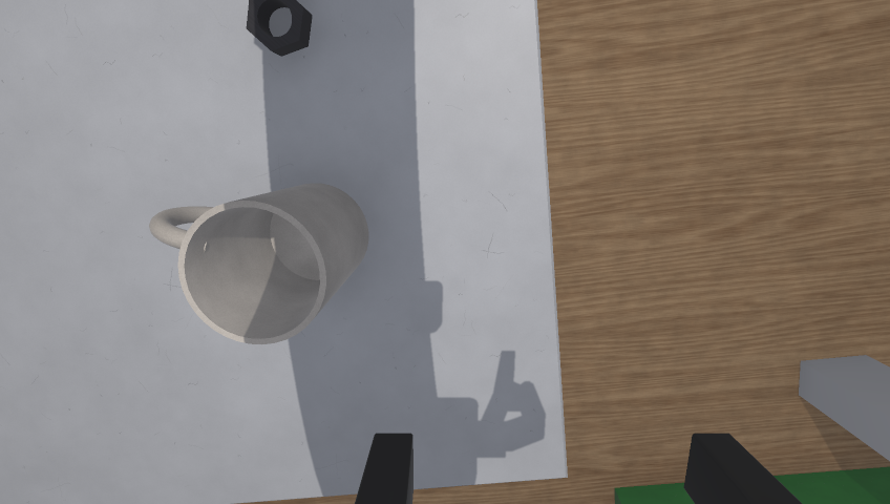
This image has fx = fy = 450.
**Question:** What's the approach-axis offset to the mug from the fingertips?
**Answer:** around 19.9 cm

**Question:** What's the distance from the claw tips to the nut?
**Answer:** around 28.1 cm

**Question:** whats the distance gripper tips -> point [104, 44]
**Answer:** around 35.3 cm

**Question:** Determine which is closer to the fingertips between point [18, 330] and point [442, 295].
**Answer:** point [442, 295]

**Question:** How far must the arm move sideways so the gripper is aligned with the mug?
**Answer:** left by 14.0 cm

